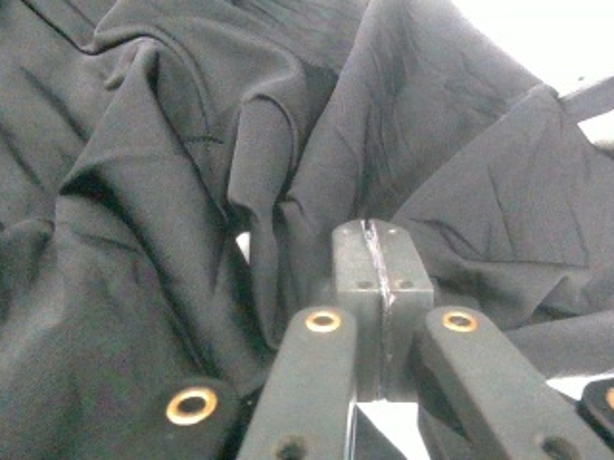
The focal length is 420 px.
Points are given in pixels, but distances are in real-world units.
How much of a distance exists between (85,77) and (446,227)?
13.2cm

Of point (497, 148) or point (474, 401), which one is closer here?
point (474, 401)

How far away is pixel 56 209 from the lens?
0.387ft

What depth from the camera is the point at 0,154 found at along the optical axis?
12.6 centimetres

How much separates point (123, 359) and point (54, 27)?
0.129m

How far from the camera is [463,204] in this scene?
136mm

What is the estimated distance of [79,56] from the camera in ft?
0.494

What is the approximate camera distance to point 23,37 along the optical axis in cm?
14.6

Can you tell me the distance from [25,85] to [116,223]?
79 mm

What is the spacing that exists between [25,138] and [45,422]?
0.272 feet

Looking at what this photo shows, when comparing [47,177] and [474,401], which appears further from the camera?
[47,177]

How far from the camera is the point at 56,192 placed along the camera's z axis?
0.123 m

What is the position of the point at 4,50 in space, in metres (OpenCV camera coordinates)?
(-0.099, -0.059, 0.140)

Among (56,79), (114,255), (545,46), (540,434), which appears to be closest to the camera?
(540,434)

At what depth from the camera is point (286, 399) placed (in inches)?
2.20

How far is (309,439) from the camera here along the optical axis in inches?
1.95

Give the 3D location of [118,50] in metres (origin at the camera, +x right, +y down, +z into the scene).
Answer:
(-0.067, -0.064, 0.151)

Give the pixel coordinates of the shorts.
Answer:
[158, 192]
